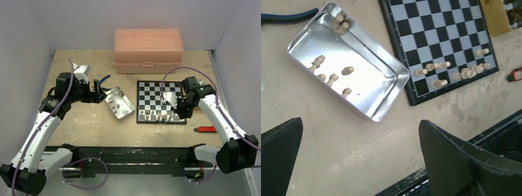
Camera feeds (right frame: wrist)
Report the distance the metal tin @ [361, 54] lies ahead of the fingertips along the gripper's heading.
231 millimetres.
